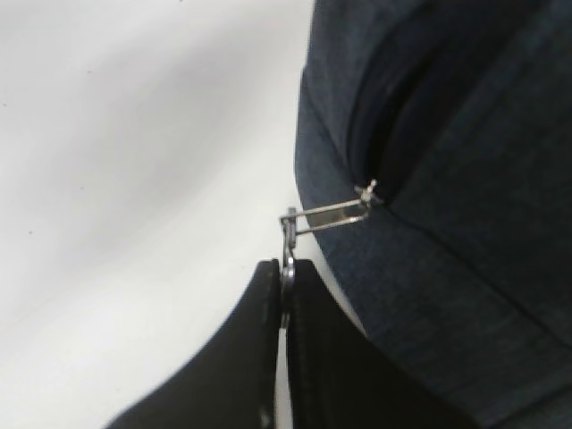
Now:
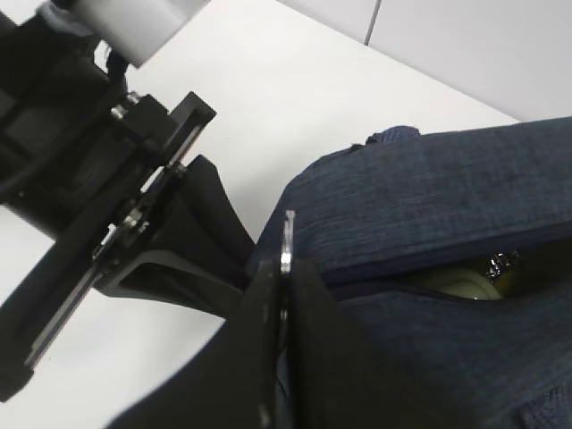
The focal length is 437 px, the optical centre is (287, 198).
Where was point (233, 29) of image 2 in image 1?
out of view
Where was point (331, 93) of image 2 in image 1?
out of view
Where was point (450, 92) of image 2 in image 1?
out of view
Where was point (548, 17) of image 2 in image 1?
out of view
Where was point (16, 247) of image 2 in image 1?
out of view
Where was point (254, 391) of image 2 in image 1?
on the gripper
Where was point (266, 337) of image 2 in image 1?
on the gripper
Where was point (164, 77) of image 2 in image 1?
out of view
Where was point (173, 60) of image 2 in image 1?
out of view
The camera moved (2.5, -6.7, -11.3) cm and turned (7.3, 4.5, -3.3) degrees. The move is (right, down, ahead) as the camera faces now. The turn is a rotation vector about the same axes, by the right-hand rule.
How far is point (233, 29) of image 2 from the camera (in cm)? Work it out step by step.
Match in image 1: out of view, so can't triangulate
Depth by eye ≈ 59.2 cm
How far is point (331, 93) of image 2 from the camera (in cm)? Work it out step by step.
Match in image 1: out of view, so can't triangulate
Depth by eye ≈ 52.9 cm
